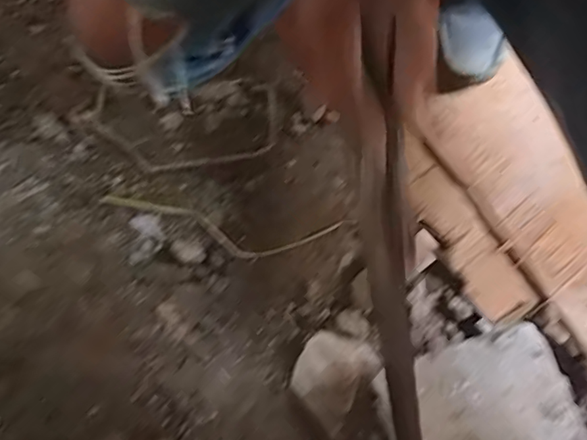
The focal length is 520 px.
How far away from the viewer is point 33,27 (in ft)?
2.05

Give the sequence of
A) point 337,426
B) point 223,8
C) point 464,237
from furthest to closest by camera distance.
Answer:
point 464,237 → point 337,426 → point 223,8

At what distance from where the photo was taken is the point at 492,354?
1.500 ft

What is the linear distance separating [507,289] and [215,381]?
11.96 inches

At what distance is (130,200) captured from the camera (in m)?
0.58

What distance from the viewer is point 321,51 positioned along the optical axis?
61.6 cm

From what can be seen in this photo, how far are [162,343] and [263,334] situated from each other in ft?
0.33

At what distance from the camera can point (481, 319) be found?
0.54 m

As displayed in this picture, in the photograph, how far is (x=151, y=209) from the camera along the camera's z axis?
1.907 feet

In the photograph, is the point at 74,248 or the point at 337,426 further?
the point at 74,248

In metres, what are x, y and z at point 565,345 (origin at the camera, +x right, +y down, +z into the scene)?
(0.268, 0.123, 0.515)

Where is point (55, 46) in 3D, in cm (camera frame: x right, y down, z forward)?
(-27.8, -20.4, 61.4)

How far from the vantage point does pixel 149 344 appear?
536 mm

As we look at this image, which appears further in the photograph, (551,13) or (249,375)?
(249,375)

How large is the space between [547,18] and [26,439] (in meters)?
0.60

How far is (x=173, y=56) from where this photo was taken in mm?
398

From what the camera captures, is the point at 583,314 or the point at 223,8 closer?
the point at 223,8

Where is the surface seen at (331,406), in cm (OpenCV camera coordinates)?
(3.7, 17.5, 51.2)

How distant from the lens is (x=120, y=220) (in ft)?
1.90

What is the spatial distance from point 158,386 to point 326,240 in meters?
0.22

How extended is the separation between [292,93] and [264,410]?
1.134 feet

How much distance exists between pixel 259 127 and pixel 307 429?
1.060ft

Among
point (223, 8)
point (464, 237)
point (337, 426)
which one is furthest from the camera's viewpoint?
point (464, 237)
